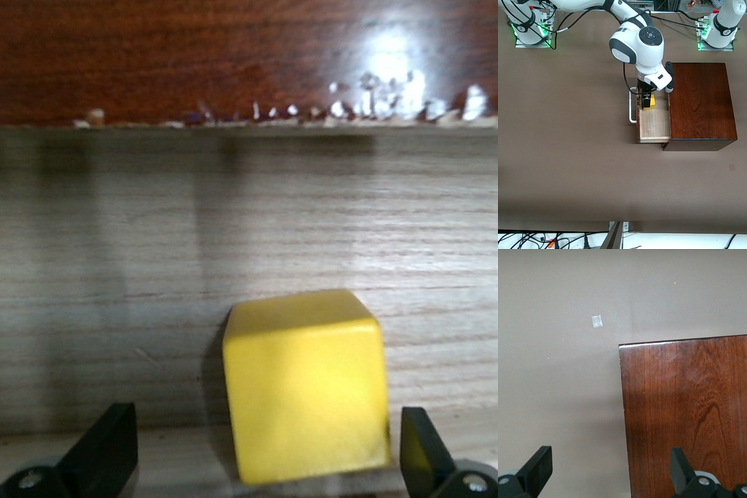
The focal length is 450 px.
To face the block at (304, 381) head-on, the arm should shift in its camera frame up.
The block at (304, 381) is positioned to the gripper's right.
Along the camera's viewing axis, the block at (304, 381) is 13.6 centimetres out.
